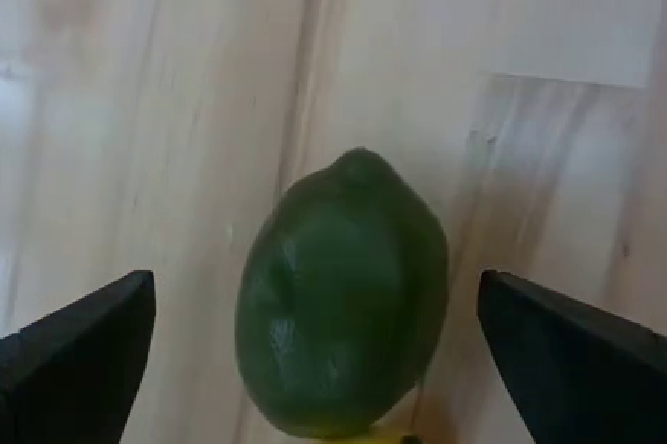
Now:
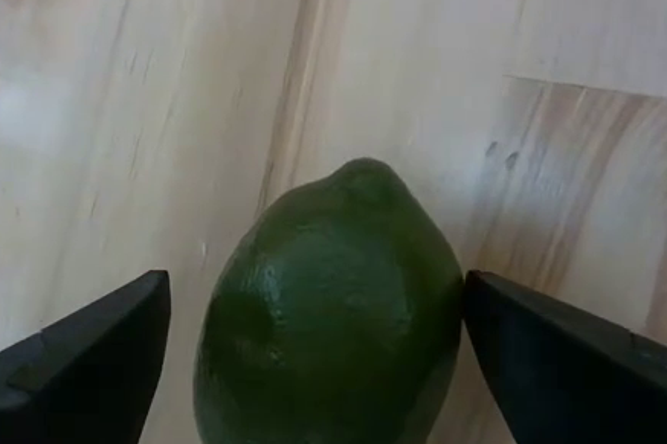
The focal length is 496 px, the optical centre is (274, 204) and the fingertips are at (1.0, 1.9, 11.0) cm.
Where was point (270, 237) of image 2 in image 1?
[285, 221]
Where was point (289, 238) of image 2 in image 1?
[300, 222]
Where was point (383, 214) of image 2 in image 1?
[378, 198]
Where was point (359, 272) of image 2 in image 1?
[356, 245]
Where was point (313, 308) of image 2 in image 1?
[325, 280]
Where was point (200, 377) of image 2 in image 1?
[239, 336]
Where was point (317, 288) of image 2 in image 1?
[327, 263]
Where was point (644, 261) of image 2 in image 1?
[605, 226]
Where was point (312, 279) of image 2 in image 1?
[322, 256]
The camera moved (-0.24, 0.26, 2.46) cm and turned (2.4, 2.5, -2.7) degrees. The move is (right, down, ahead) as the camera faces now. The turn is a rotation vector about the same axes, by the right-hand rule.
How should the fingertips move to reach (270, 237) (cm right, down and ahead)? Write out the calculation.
Match in image 1: (285, 221)
Lens distortion: small
With the camera's turn undone = (285, 221) rotated by (-2.4, -2.5, 2.7) degrees = (262, 242)
Disparity in x = 262 - 270 = -8 px, too small to triangulate
Depth by eye ≈ 9.8 cm
Right of the camera = (x - centre x) · depth / focal length = (270 - 274) · 9.8 / 496 = -0.1 cm
Down from the camera = (y - centre y) · depth / focal length = (237 - 204) · 9.8 / 496 = 0.7 cm
From the fingertips = (right, down, depth) - fingertips = (-0.1, 0.7, 9.8) - (1.0, 1.9, 11.0) = (-1.1, -1.2, -1.2) cm
Would the fingertips close on that exact spot? maybe
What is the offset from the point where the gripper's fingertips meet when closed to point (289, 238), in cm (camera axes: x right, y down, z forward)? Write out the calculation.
Match in image 1: (300, 222)
Lens distortion: small
With the camera's turn undone = (300, 222) rotated by (-2.4, -2.5, 2.7) degrees = (277, 244)
Disparity in x = 277 - 289 = -12 px
Pixels from centre = 277 - 274 = 3 px
Depth = (focal length · move right - pixels from centre · move ahead) / disparity = (496 · (-0.24) - 3 · 2.46) / (-12) = (-119.04 - 7.38) / (-12) = -126.42 / (-12) = 10.5 cm
Right of the camera = (x - centre x) · depth / focal length = (289 - 274) · 10.5 / 496 = 0.3 cm
Down from the camera = (y - centre y) · depth / focal length = (238 - 204) · 10.5 / 496 = 0.7 cm
From the fingertips = (right, down, depth) - fingertips = (0.3, 0.7, 10.5) - (1.0, 1.9, 11.0) = (-0.7, -1.2, -0.5) cm
Would the fingertips close on that exact spot? maybe
